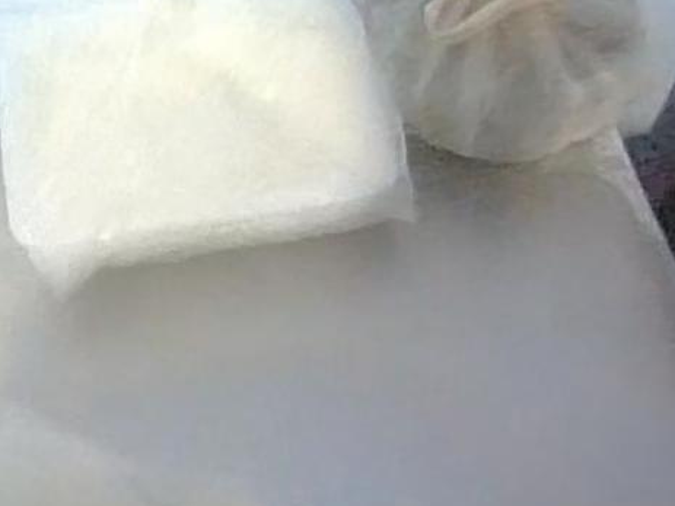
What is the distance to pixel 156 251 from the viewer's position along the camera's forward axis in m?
0.779

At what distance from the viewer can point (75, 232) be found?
76.3 centimetres

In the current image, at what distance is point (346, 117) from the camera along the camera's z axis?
0.839m

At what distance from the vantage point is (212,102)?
85.1cm

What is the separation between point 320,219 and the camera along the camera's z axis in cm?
79.9

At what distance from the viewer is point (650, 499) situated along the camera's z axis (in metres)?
0.832

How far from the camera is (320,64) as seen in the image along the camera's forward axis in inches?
34.29

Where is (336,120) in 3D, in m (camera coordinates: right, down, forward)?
(-0.002, -0.109, 0.839)

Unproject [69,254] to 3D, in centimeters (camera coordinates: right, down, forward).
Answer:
(-20.7, 0.2, 76.1)

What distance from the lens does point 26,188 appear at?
0.773 meters

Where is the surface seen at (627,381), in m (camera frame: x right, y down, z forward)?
(0.257, 0.115, 0.877)

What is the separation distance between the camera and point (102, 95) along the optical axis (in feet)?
2.746
